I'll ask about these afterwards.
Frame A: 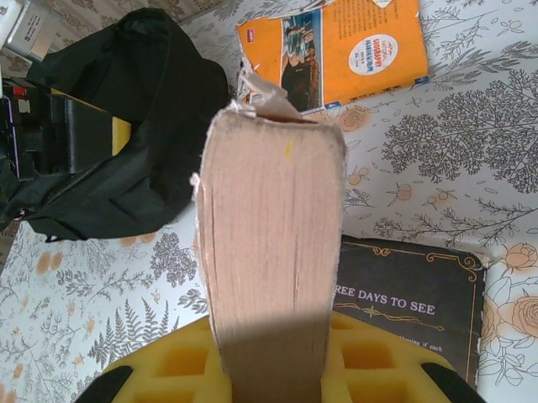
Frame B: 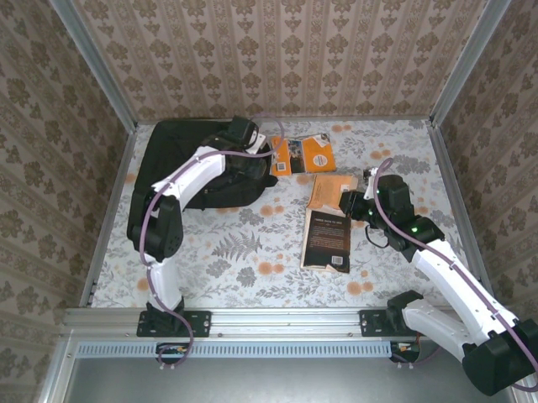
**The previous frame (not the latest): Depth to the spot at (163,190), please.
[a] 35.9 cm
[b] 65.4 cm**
a

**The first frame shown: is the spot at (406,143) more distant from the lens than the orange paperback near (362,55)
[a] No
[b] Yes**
a

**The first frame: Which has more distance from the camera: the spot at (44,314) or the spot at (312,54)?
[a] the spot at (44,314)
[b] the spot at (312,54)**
a

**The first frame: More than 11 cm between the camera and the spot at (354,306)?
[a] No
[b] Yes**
b

